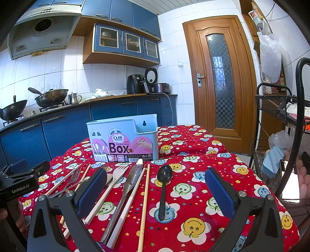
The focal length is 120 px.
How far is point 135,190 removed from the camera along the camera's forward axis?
0.571 feet

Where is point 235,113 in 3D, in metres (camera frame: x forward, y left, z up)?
(1.216, -0.988, 0.262)

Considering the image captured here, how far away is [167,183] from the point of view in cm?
19.2

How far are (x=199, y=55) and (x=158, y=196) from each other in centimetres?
166.6

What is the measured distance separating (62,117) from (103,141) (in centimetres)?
59.1

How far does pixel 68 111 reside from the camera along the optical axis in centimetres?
63.3

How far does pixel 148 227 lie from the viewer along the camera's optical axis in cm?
11.0

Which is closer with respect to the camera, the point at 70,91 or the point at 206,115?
the point at 70,91

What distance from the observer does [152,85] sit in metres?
1.562

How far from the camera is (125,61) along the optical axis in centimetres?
132.9

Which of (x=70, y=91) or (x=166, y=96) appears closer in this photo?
(x=70, y=91)

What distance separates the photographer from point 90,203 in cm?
6.7

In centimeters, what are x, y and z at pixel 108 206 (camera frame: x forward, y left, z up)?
(14.5, 7.0, -10.8)

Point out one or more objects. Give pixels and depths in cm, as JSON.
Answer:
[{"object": "red smiley-flower cloth", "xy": [194, 186], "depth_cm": 17.5}]

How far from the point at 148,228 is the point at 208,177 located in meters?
0.092

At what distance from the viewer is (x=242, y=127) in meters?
1.194

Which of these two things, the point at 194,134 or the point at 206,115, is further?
the point at 206,115

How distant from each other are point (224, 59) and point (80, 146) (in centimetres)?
165.9
